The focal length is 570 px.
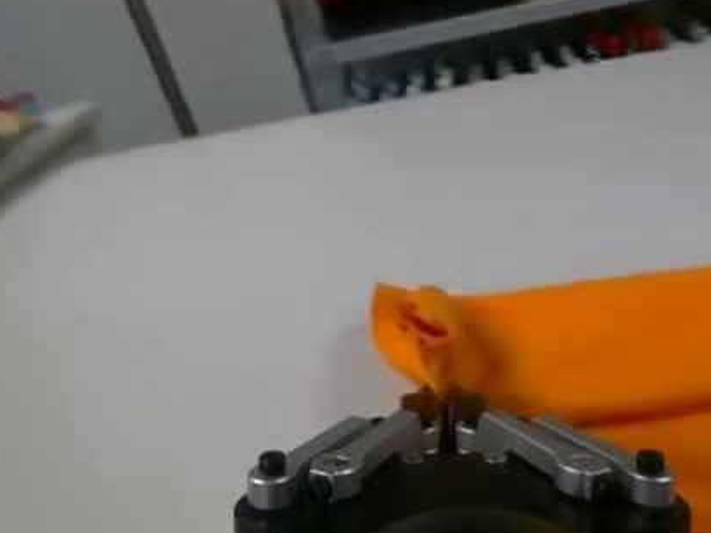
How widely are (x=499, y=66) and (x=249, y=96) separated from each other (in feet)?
2.998

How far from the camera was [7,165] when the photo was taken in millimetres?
823

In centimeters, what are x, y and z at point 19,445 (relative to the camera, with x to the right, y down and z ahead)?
(-17.1, 9.2, 30.8)

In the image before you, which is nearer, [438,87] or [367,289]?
[367,289]

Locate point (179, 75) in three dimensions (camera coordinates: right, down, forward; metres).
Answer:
(-0.576, -0.629, 1.929)

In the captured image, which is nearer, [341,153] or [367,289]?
[367,289]

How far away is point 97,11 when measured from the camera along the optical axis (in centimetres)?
184.7

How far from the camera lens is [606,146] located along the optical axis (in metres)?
0.405

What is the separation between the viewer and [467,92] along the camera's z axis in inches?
22.29

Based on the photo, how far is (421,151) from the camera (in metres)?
0.483

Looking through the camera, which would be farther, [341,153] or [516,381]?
[341,153]

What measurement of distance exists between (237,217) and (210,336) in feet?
0.493

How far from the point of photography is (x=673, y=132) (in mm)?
399

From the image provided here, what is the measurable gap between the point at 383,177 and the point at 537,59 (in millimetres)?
1021

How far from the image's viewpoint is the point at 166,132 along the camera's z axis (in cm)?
204.4

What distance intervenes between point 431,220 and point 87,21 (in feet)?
6.185

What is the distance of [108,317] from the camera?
15.42 inches

